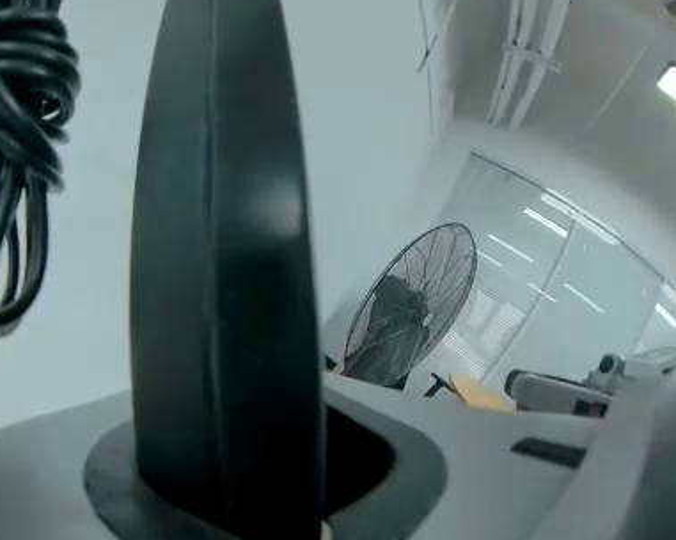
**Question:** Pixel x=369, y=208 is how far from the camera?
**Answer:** 1.478 m

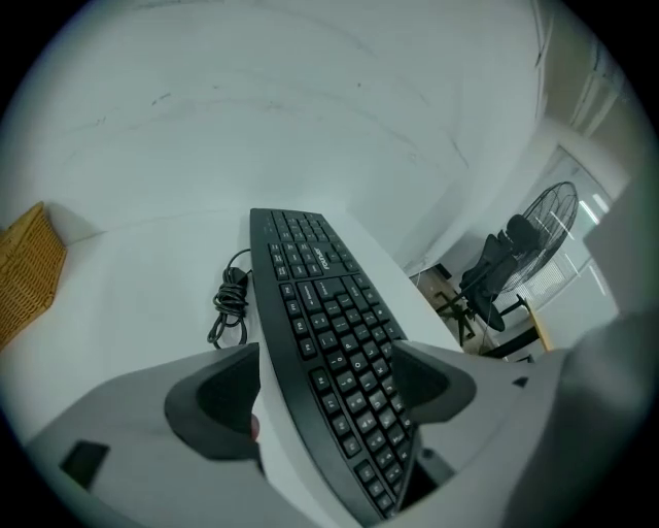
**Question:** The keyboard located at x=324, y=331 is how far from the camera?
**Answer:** 0.120 m

